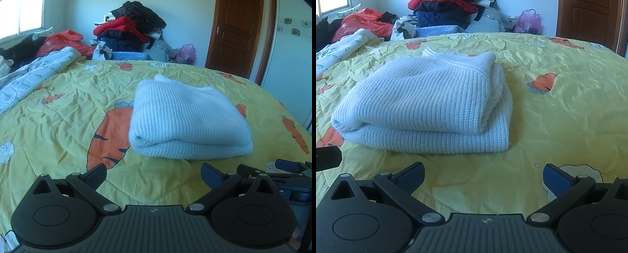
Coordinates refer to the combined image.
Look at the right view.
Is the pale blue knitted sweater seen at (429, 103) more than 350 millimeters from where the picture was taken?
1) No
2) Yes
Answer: 1)
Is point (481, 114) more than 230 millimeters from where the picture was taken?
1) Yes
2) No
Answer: 2)
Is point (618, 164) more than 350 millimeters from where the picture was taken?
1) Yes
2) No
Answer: 2)
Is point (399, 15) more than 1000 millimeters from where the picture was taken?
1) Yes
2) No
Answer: 1)
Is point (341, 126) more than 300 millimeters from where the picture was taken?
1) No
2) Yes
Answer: 1)
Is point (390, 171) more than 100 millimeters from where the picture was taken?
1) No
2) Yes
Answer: 2)
